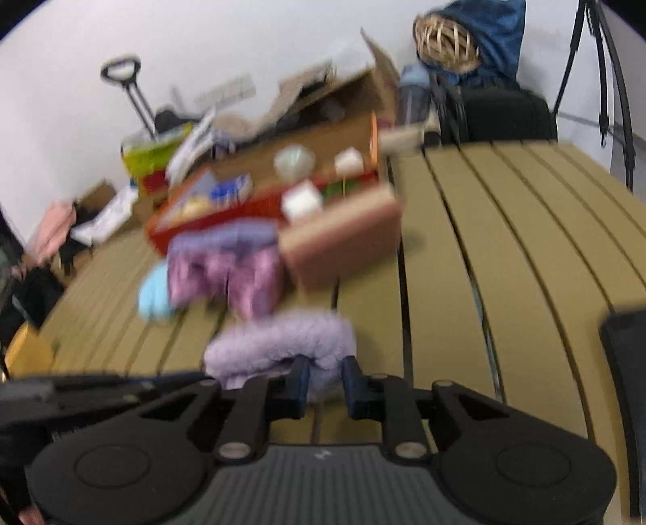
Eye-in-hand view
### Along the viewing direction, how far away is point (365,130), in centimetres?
It's roughly 42.3 cm from the lens.

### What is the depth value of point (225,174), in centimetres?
Looks like 50.9 cm.

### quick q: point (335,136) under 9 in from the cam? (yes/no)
no

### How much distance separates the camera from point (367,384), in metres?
0.105 m from the camera.

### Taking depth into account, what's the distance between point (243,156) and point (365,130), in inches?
Somewhere around 8.6 in.

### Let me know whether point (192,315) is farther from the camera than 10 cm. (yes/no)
yes

